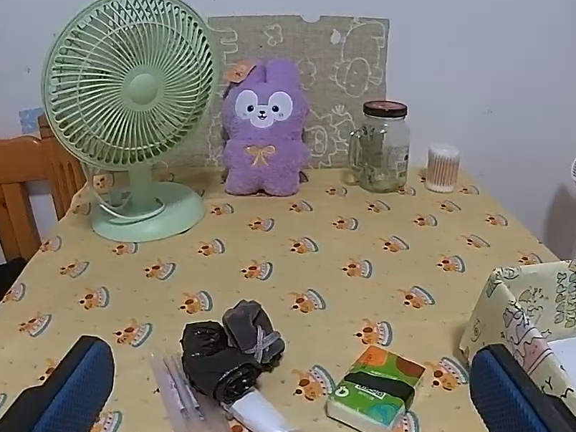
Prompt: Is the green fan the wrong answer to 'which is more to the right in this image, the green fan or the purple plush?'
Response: Yes

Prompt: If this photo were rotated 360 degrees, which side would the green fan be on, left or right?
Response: Left

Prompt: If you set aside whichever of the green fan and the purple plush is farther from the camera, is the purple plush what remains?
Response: No

